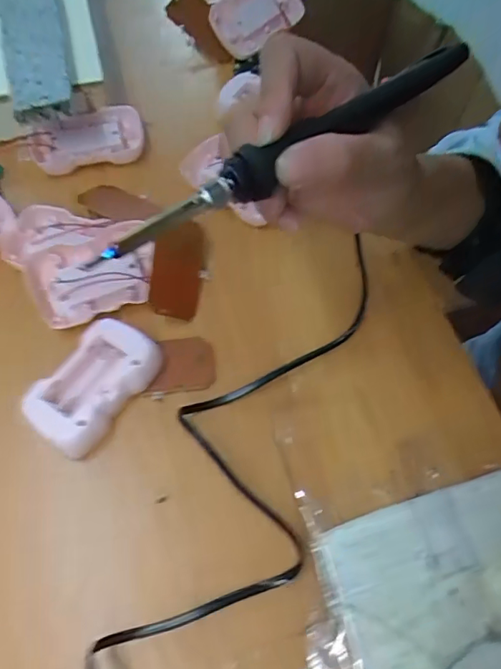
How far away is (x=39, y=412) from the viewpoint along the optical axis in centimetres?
30.6

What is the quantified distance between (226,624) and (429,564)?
0.11m

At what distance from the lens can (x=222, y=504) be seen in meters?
0.30

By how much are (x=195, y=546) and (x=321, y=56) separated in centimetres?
25.9

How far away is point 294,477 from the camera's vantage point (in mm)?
306

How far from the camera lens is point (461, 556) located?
11.07 inches

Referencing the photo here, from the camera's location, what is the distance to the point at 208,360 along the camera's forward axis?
34.2 centimetres

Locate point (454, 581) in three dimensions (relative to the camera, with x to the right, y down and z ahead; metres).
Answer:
(0.110, 0.133, 0.275)

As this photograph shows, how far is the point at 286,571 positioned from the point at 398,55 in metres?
1.07

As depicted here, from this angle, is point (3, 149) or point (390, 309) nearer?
point (390, 309)

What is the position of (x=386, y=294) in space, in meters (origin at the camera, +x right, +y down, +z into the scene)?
(0.102, -0.030, 0.382)

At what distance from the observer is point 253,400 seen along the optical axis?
0.33 m

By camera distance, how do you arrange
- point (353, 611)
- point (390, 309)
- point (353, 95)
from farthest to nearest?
point (390, 309)
point (353, 611)
point (353, 95)

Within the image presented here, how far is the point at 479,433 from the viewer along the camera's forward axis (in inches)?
12.69

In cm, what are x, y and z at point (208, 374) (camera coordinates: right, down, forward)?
(-2.8, 2.7, 33.7)

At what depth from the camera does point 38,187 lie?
42.1cm

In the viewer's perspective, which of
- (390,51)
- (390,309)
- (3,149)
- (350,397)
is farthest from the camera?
(390,51)

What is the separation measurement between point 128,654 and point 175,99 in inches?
16.71

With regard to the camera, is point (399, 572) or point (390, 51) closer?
point (399, 572)

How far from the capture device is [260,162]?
216 millimetres

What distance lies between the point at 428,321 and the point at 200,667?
26.1 centimetres

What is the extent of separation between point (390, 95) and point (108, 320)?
0.699 feet

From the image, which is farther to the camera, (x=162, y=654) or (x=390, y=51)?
(x=390, y=51)
